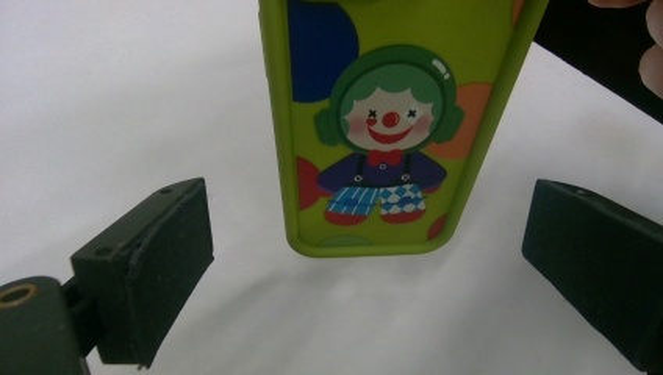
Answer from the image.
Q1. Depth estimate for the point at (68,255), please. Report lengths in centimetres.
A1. 15.6 centimetres

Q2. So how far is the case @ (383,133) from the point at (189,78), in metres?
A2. 0.175 metres

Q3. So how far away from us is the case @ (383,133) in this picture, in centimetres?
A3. 11.4 centimetres

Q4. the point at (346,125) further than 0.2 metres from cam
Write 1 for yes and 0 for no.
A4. 0

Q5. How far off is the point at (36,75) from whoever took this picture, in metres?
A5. 0.204 metres

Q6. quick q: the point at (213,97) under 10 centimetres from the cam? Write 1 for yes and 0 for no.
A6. 0

